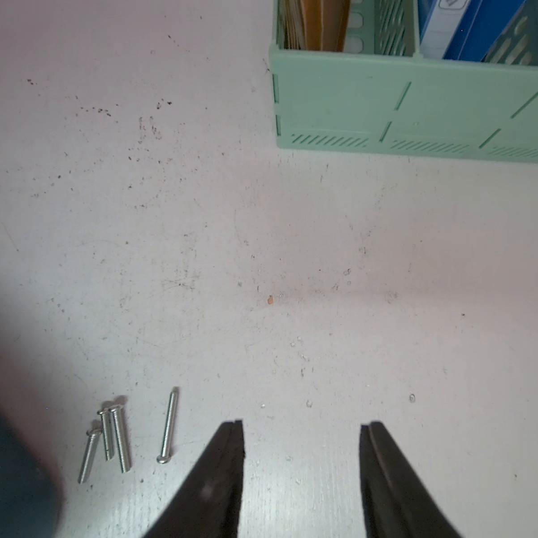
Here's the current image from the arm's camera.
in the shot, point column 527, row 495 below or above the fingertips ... below
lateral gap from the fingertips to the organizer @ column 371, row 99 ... right: 0.040 m
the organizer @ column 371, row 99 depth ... 0.197 m
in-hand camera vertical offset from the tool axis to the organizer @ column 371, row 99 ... up: 0.092 m
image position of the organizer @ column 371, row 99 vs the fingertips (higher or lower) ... higher
